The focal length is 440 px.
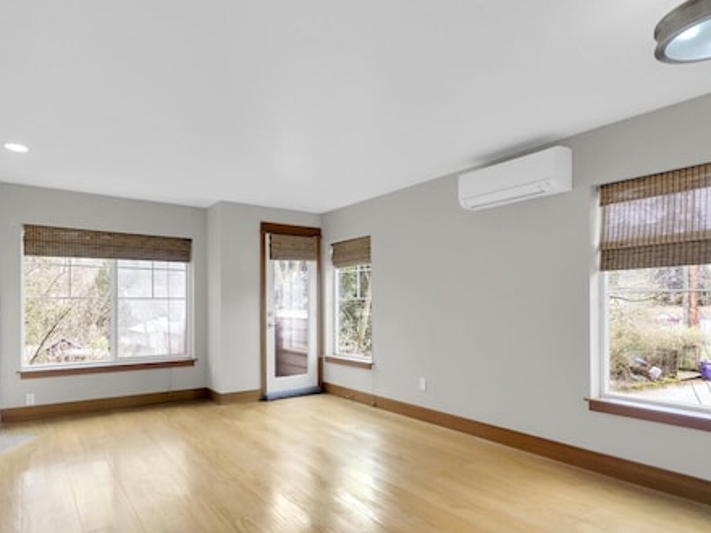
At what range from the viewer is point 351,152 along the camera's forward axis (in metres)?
3.69

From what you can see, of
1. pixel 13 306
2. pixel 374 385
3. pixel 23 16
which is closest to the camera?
pixel 23 16

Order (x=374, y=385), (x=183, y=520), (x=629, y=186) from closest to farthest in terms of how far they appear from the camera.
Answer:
1. (x=183, y=520)
2. (x=629, y=186)
3. (x=374, y=385)

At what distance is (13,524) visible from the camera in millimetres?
2124

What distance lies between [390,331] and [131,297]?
3014 millimetres

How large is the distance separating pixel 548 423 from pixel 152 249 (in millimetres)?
4349

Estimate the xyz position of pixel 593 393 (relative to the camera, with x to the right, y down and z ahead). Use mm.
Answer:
(1673, 922, 3409)

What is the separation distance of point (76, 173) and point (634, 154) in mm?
4472

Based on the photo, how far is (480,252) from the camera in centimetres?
417

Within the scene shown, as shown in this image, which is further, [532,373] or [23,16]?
[532,373]

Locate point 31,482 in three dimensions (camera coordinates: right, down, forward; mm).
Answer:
(-2196, 1461, 2645)

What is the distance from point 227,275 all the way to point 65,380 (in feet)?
6.81

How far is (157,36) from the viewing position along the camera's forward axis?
1950mm

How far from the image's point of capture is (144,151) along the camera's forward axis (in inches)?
133

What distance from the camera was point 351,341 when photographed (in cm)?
568

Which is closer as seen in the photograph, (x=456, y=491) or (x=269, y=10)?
(x=269, y=10)

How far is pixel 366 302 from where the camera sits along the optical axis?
5499 mm

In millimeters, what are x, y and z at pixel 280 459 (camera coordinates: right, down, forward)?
(-593, 1495, 3294)

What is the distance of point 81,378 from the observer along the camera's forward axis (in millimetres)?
4374

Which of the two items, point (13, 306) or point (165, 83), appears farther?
point (13, 306)

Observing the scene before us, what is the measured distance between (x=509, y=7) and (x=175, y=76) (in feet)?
5.28

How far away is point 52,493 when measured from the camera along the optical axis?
2.50m

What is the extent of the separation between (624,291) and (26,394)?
17.7 feet
